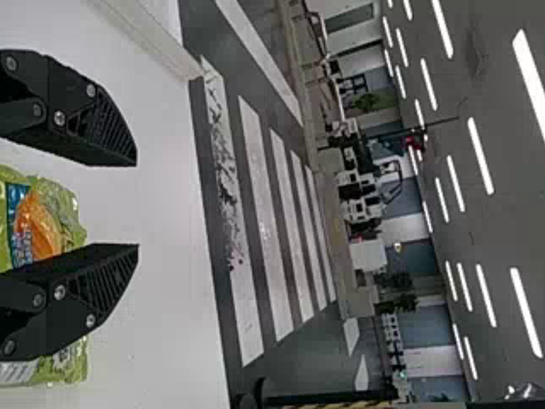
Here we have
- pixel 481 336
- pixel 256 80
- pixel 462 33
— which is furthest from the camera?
pixel 481 336

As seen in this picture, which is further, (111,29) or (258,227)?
(258,227)

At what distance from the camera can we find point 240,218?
9.398 ft

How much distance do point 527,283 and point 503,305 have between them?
1.618 m

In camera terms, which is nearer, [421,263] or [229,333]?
[229,333]

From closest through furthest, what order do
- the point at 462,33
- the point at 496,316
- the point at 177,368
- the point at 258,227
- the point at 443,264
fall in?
the point at 177,368, the point at 258,227, the point at 462,33, the point at 496,316, the point at 443,264

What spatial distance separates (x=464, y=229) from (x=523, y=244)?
356.3 centimetres

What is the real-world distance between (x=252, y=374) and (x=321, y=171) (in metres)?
4.757

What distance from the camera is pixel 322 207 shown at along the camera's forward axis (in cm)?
697.4

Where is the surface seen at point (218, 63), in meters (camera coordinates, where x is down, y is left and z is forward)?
(-1.204, 0.463, 3.136)

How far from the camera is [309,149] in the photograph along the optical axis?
6673 millimetres

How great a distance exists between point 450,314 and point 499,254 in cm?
843.4

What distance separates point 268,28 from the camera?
221.76 inches

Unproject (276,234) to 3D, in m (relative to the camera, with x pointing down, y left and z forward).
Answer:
(0.298, -0.036, 3.713)

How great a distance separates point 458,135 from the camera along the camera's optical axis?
23.155 feet

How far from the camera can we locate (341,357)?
5.615m

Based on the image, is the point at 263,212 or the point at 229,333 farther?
the point at 263,212

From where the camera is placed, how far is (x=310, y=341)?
407.9cm

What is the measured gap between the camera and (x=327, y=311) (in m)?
5.338

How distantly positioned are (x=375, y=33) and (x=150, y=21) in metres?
15.764

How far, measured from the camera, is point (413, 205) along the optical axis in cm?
1443.4

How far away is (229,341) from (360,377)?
5481 millimetres

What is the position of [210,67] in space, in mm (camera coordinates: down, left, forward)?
(-1099, 501, 2931)
